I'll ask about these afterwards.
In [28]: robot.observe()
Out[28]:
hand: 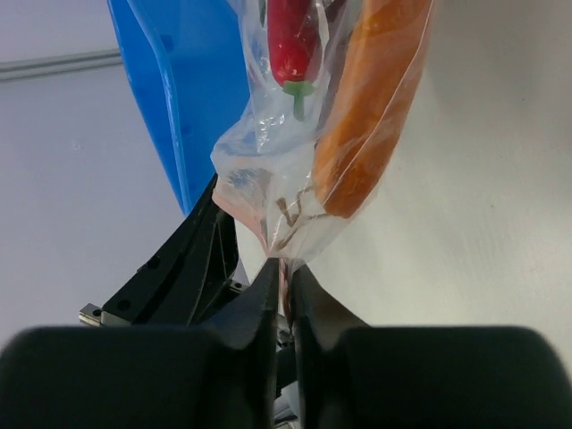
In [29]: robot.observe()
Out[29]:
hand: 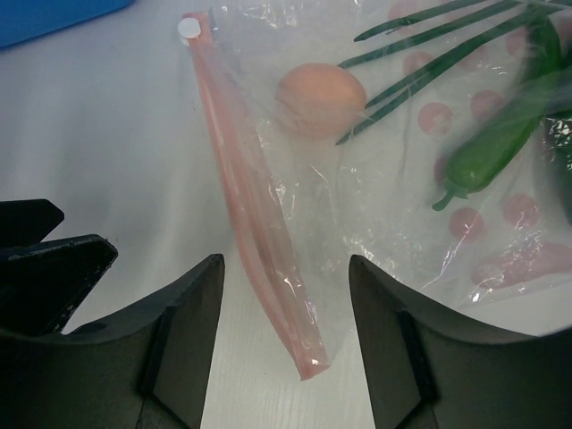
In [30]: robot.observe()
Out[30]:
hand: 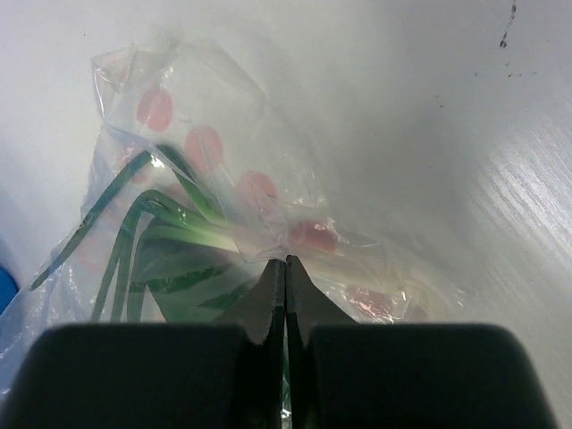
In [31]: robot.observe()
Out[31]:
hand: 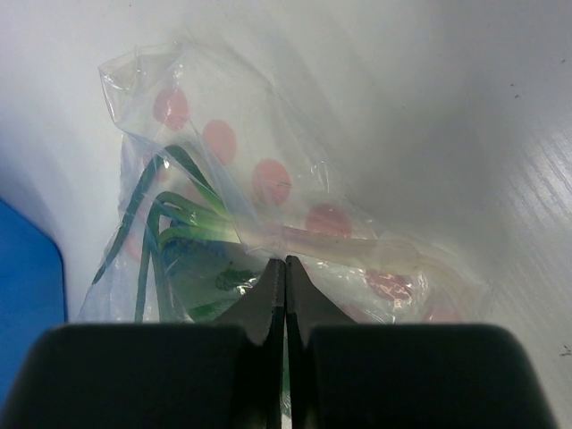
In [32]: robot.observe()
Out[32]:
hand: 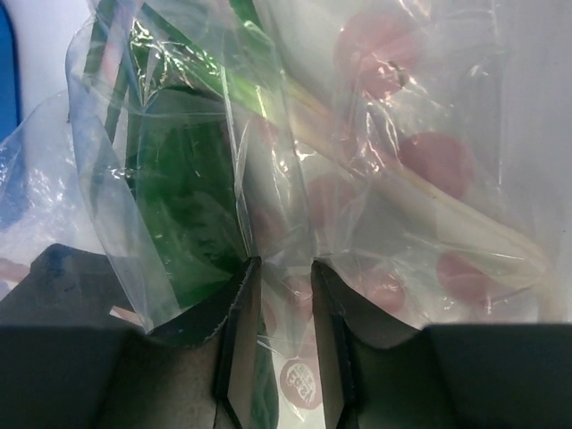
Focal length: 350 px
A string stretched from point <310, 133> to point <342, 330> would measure 8.4 cm.
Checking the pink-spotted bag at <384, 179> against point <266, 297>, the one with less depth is the pink-spotted bag at <384, 179>.
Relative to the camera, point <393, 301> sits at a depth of 13.7 cm.
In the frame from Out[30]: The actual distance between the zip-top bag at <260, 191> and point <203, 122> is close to 4.8 cm.
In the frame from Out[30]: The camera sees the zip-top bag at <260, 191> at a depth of 17.7 cm.
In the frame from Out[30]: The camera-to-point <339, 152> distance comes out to 15.8 cm.
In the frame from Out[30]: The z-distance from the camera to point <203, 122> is 18.2 cm.
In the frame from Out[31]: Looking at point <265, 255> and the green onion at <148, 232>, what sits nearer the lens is point <265, 255>.
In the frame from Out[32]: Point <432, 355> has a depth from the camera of 3.2 cm.
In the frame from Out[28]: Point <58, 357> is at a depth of 3.2 cm.
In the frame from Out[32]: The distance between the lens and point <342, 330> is 7.3 cm.
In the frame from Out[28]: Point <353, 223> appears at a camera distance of 35.9 cm.
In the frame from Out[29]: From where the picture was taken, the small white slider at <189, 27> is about 25.0 cm away.
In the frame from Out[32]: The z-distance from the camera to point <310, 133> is 13.5 cm.
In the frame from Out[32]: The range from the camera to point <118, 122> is 15.4 cm.
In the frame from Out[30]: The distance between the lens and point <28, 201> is 28.9 cm.
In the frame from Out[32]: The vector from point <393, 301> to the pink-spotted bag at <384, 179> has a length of 5.0 cm.
